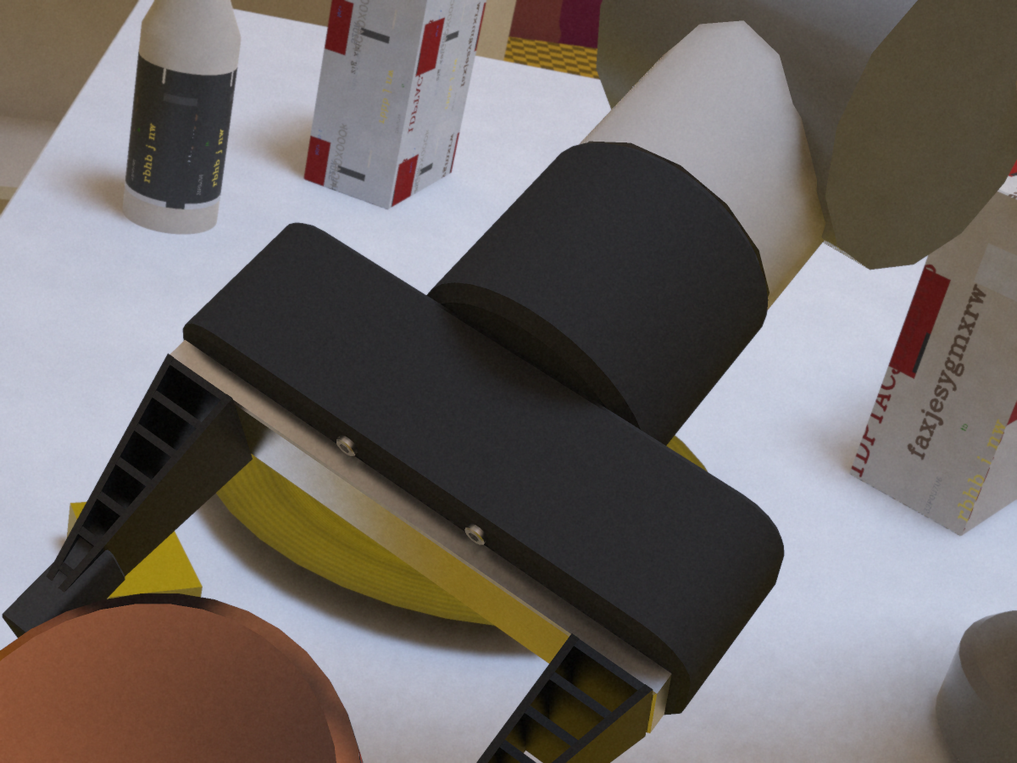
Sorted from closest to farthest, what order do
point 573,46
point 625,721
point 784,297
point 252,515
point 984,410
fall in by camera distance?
point 625,721 → point 252,515 → point 984,410 → point 784,297 → point 573,46

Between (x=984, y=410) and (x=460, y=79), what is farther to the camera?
(x=460, y=79)

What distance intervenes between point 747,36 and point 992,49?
5.8 centimetres

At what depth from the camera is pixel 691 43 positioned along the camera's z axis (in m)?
0.370

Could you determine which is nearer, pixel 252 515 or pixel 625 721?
pixel 625 721

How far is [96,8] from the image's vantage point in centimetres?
190.9

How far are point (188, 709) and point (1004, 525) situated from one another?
1.811 feet

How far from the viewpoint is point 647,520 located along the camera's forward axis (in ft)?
1.010

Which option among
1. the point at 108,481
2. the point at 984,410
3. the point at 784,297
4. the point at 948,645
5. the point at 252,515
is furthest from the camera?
the point at 784,297

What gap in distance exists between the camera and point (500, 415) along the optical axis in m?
0.321

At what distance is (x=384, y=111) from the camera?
923 millimetres

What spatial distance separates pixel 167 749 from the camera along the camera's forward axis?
0.287m

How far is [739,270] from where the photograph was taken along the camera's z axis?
0.340m

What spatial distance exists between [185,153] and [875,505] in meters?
0.401

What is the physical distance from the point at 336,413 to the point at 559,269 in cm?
5.5

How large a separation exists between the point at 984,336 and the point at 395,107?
1.251 feet

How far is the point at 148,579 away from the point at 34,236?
0.324m

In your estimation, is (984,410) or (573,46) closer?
(984,410)

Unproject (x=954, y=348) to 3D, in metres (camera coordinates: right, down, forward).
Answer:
(0.205, -0.015, 0.715)

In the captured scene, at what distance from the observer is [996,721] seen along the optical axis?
1.833 feet

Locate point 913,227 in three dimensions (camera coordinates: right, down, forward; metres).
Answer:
(0.099, -0.038, 0.383)

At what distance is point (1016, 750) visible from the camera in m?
0.553

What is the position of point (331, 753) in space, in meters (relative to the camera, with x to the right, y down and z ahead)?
(-0.032, 0.068, 0.286)
